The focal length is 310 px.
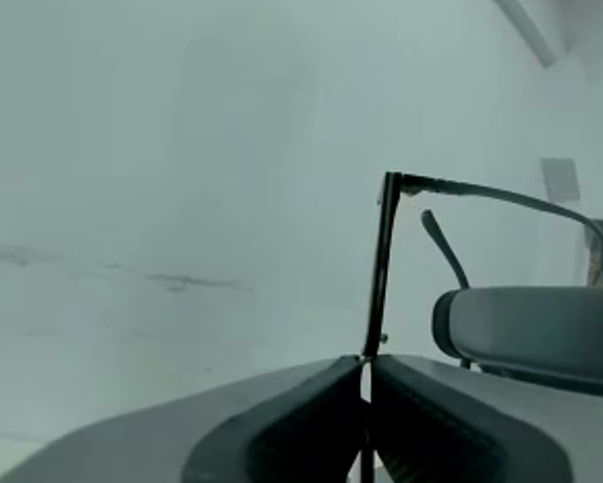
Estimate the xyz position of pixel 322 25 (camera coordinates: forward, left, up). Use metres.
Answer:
(0.517, -0.027, 0.411)

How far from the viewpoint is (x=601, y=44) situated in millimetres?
909

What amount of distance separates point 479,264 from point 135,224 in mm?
898

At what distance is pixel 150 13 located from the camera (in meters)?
0.383

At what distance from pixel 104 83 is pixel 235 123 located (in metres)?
0.201

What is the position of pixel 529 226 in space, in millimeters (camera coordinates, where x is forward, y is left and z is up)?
(1045, -902, 39)

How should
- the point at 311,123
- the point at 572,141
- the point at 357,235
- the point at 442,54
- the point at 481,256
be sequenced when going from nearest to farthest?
the point at 311,123
the point at 357,235
the point at 442,54
the point at 481,256
the point at 572,141

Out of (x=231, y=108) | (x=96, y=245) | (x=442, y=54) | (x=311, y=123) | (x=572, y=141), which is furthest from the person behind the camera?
(x=572, y=141)

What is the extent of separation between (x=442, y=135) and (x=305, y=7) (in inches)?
18.15

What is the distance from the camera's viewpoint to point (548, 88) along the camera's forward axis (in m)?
1.063

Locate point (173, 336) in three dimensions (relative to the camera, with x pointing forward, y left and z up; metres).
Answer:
(0.481, 0.201, -0.149)

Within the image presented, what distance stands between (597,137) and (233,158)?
1517 millimetres

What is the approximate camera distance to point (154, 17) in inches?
15.26

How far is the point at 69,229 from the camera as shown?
1.289 ft

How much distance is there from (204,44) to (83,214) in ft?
0.999

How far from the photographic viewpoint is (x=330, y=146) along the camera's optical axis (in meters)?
0.569

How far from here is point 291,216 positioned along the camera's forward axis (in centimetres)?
55.2

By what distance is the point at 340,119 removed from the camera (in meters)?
0.570

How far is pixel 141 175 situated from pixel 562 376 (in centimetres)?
48.8

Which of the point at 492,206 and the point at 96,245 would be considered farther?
the point at 492,206

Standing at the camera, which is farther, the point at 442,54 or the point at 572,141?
the point at 572,141

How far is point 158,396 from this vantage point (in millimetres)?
477

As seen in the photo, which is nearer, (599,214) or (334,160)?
(334,160)
